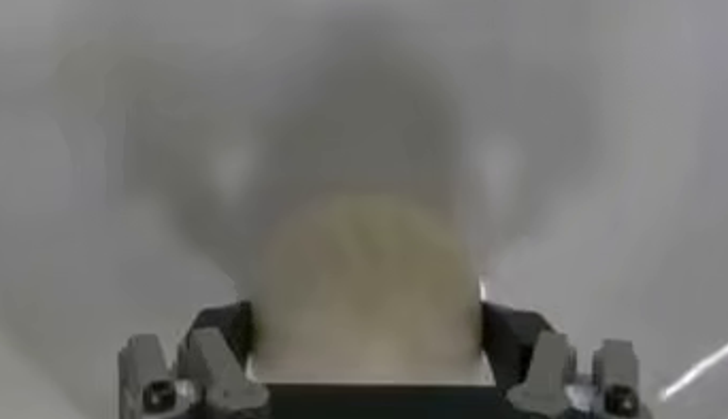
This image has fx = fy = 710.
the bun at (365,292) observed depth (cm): 23.2
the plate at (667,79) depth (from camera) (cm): 26.4
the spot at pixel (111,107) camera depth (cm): 24.4
